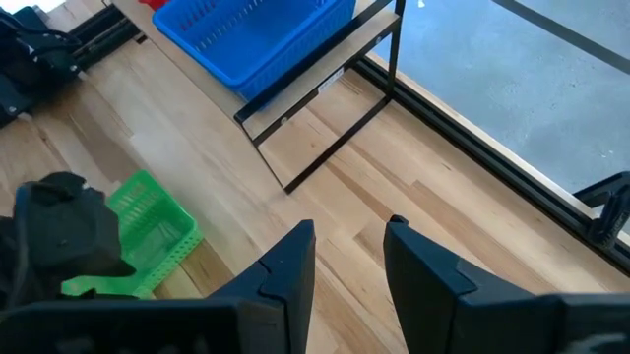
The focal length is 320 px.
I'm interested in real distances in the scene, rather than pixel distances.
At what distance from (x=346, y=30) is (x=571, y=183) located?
136.2 cm

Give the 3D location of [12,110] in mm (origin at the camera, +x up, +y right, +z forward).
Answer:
(104, -483, 491)

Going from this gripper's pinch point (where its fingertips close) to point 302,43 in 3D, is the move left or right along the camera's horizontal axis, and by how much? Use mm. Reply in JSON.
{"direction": "left", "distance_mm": 27}

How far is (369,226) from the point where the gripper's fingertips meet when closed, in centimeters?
29.7

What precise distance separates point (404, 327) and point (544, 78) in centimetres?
176.2

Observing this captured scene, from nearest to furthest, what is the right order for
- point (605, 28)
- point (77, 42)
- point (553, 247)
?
point (553, 247), point (77, 42), point (605, 28)

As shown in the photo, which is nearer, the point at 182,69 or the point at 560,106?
the point at 182,69

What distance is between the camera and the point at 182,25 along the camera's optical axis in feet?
0.951

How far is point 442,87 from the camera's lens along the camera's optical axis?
1486 mm

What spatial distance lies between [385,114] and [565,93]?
1405mm

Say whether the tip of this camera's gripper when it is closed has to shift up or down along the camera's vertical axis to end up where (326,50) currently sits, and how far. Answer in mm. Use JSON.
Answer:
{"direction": "up", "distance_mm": 132}

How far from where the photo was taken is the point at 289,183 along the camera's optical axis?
1.404 ft

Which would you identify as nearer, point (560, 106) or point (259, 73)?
point (259, 73)

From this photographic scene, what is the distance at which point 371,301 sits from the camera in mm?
366

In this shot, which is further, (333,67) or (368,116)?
(368,116)

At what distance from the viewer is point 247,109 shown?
259 millimetres

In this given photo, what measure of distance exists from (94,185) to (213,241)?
0.208 meters

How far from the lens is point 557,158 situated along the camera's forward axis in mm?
1295

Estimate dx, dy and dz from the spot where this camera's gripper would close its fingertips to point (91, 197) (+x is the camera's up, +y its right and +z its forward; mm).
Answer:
(3, -192, 138)

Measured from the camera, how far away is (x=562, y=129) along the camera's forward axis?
4.411 ft

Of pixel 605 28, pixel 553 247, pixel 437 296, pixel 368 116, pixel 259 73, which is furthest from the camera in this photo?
pixel 605 28

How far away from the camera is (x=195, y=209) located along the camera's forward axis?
1.410 feet

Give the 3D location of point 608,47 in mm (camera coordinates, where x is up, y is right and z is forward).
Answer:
(610, 1339, 1487)

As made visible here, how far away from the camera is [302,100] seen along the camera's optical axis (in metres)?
0.306

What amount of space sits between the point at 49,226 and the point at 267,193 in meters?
0.240

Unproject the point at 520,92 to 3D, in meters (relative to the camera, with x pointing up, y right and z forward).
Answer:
(0.384, 0.892, 1.436)

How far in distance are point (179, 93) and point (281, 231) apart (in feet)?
0.935
